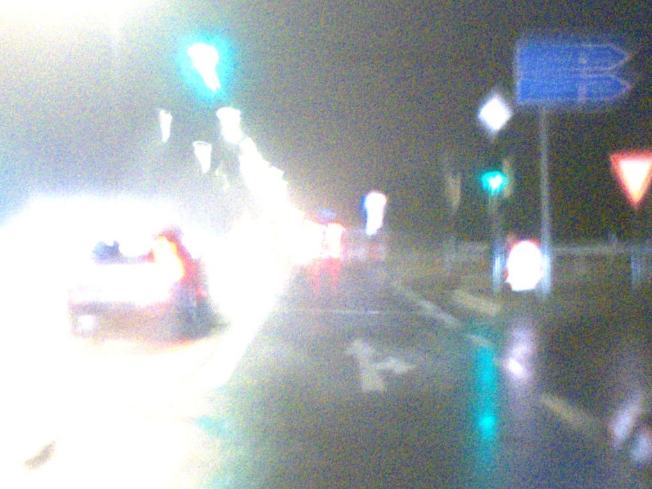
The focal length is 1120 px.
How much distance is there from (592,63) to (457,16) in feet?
10.4

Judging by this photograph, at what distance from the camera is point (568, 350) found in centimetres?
2298

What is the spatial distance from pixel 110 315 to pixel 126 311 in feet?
1.06

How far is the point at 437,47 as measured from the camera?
26.7 metres

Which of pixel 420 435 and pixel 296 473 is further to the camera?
pixel 420 435

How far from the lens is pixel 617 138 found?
2546 cm

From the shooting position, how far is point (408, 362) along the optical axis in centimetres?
1248

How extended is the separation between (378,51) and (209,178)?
18546 millimetres

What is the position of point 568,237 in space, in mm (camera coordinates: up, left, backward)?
(142, -5013, -23113)

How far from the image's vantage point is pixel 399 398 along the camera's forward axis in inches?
388

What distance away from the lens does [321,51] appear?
2670cm

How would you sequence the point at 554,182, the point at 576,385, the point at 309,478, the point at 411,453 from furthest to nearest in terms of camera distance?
the point at 554,182
the point at 576,385
the point at 411,453
the point at 309,478

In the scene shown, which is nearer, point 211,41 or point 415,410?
point 415,410

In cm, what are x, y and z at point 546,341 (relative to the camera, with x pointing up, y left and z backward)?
(-192, -455, -2304)

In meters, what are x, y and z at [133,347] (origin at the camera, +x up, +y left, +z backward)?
(-1.14, 2.25, -13.19)

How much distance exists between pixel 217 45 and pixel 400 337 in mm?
13005

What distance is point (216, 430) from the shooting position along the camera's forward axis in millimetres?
8253

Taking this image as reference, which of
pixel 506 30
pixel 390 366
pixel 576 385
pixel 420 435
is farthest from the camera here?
pixel 506 30

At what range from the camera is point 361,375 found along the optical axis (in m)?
11.4

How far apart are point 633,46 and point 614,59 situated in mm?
483

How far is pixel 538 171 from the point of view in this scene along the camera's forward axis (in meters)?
23.1

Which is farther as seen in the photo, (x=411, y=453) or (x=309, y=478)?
(x=411, y=453)

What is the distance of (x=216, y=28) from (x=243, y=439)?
19.2 meters
